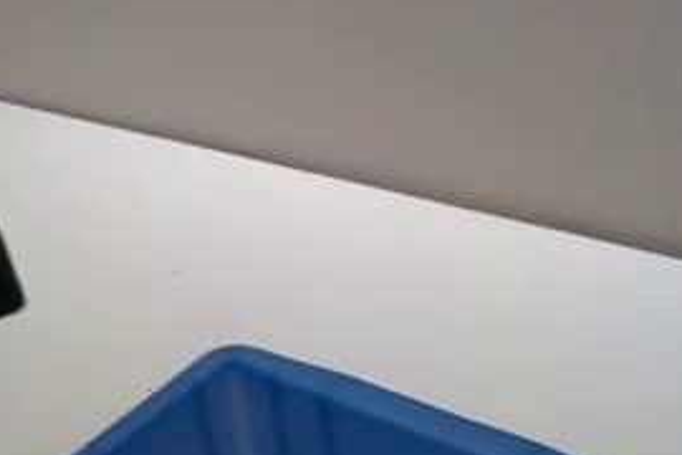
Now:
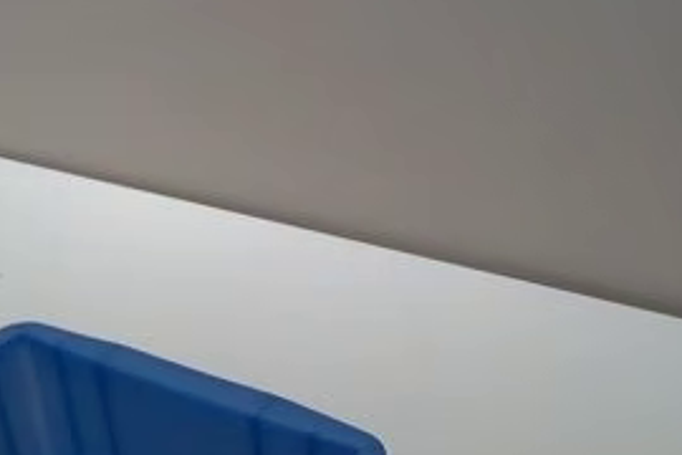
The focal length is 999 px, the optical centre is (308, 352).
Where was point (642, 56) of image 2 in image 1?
out of view
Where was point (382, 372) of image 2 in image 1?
[611, 391]
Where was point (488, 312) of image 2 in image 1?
out of view
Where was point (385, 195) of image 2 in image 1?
[595, 184]
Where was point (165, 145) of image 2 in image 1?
[343, 128]
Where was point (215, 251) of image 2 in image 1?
[405, 246]
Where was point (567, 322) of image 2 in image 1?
out of view
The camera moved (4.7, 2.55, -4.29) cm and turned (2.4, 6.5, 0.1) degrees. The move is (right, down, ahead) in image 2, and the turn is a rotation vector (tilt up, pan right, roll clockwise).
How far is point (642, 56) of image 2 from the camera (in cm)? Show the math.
Same point in image 1: out of view, so can't triangulate
Depth by eye ≈ 47.9 cm
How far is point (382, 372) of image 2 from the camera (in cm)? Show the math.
Same point in image 1: (611, 391)
Lens distortion: small
Corrected for the turn = (611, 391) rotated by (-2.4, -6.5, -0.1) degrees = (492, 431)
Shift in x = 492 - 382 = 110 px
Pixels from centre = 492 - 308 = 184 px
Depth = (focal length * move right - pixels from centre * move ahead) / shift = (999 * 4.7 - 184 * (-4.29)) / 110 = (4695.3 - (-789.36)) / 110 = 5484.66 / 110 = 49.9 cm
